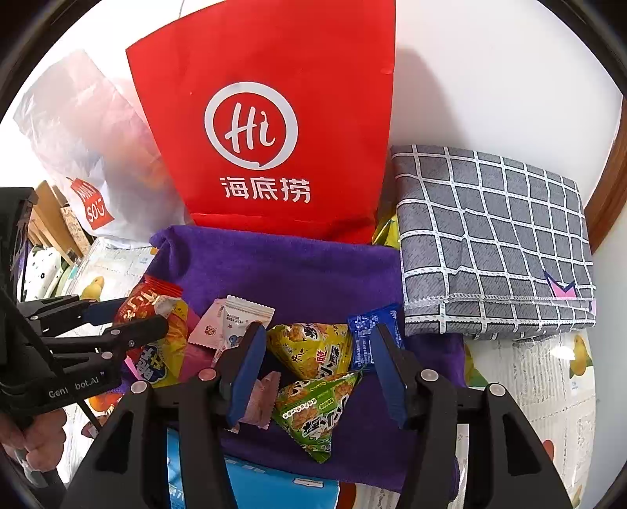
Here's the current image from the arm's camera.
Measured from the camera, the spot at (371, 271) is 245 mm away.
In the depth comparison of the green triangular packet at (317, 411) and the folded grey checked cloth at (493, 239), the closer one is the green triangular packet.
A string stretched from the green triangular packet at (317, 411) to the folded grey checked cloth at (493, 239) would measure 241 mm.
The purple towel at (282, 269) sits 263 mm from the camera.
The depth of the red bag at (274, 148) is 183 mm.
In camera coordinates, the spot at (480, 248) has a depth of 207 mm.
